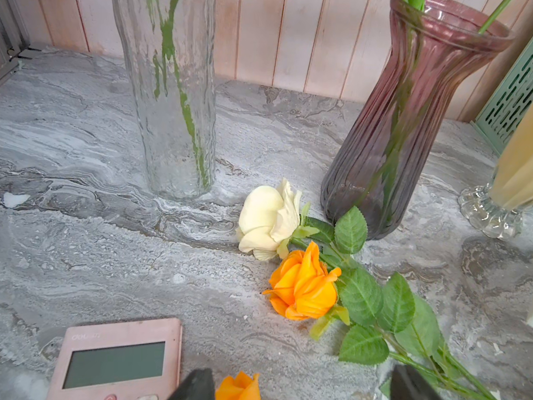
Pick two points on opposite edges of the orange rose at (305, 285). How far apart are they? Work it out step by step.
Physical size: about 5.7 cm
Opposite edges: (278, 312), (326, 265)
Size in the image = sqrt((326 - 278)^2 + (312 - 265)^2) = 67 px
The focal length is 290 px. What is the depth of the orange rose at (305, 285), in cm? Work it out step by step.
Depth = focal length * physical size / size in the image = 290 * 5.7 / 67 = 24.7 cm
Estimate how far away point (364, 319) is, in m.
0.237
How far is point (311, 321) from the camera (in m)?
0.266
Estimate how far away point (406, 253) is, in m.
0.342
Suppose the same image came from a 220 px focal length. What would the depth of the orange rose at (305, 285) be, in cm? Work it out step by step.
Depth = focal length * physical size / size in the image = 220 * 5.7 / 67 = 18.7 cm
